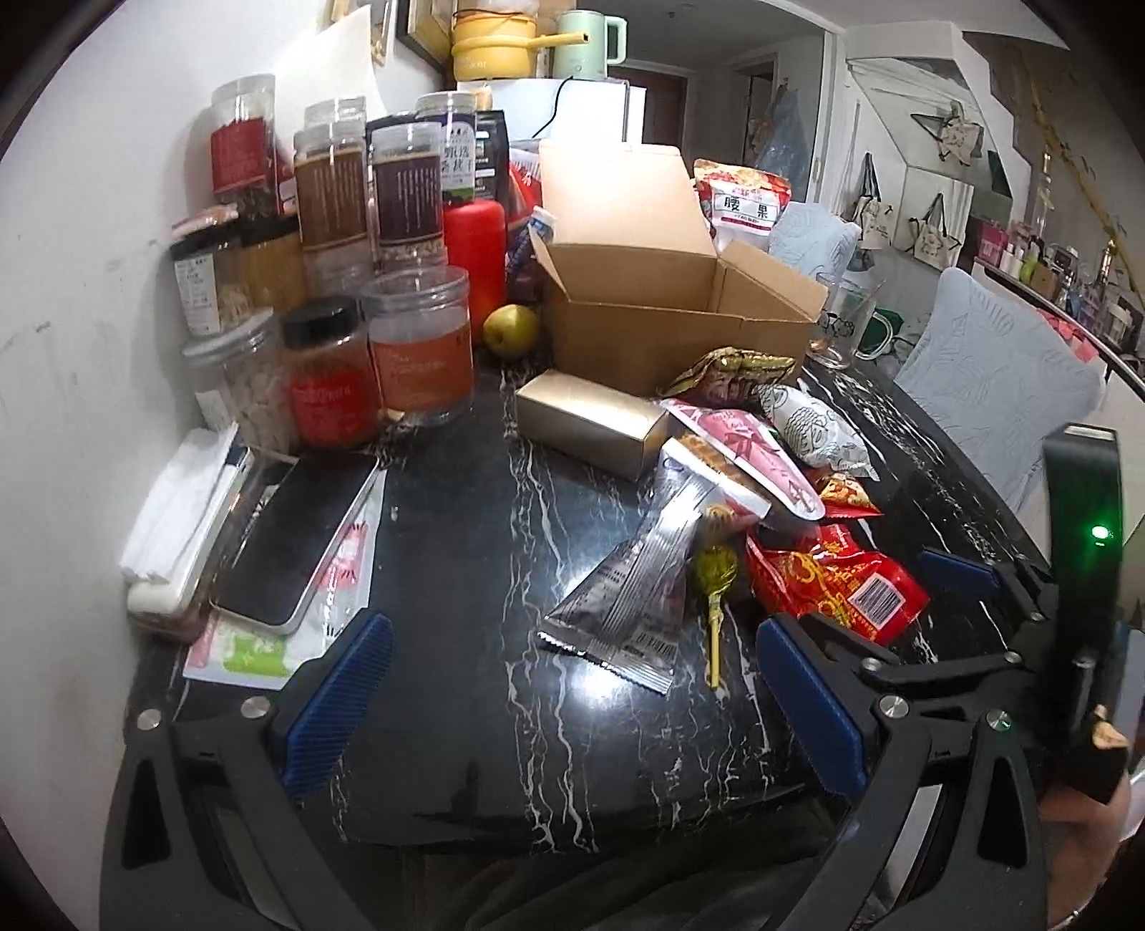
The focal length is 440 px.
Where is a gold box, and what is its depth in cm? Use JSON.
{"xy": [595, 422], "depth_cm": 28.2}
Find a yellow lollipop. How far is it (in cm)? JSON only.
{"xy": [716, 581], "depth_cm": 21.6}
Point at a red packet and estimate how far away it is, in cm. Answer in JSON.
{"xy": [838, 584], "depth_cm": 20.9}
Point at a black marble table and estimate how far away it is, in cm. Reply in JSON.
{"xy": [459, 559], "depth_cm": 24.0}
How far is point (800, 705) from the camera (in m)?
0.080
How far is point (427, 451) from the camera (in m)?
0.311
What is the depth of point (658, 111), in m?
2.766
